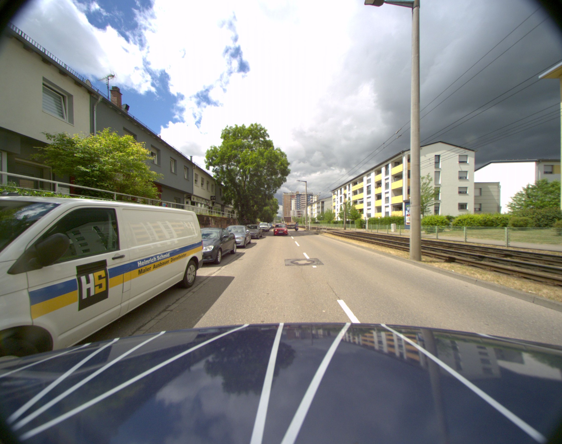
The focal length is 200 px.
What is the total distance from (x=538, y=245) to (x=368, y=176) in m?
38.3

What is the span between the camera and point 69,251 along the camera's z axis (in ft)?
8.62

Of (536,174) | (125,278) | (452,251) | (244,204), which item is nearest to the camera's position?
(125,278)

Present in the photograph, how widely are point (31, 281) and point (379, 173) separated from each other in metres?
50.1

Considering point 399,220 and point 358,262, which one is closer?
point 358,262

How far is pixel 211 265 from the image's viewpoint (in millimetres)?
7121

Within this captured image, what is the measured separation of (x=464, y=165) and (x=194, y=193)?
42827 mm

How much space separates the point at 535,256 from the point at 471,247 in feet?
10.9

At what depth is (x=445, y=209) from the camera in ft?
111

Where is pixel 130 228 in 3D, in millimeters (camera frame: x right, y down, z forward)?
(-2371, 66, 3093)

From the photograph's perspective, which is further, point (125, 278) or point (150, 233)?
point (150, 233)

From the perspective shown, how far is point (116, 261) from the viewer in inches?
107

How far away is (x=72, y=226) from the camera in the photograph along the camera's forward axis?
2.21 meters

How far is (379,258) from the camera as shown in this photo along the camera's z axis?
8.62 m

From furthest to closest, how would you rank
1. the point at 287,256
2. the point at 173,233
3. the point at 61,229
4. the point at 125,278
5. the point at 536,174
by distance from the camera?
the point at 536,174
the point at 287,256
the point at 173,233
the point at 125,278
the point at 61,229

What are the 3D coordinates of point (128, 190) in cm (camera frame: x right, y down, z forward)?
(-541, -120, 694)

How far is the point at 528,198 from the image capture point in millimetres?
25966

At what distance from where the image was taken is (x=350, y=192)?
58.7 m

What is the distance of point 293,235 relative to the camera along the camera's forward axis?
83.7 feet

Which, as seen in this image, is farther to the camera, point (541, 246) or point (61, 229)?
point (541, 246)

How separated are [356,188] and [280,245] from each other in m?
46.9

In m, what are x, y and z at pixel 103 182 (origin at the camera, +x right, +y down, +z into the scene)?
(-5.84, -1.38, 6.47)

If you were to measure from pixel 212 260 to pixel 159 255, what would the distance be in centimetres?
360
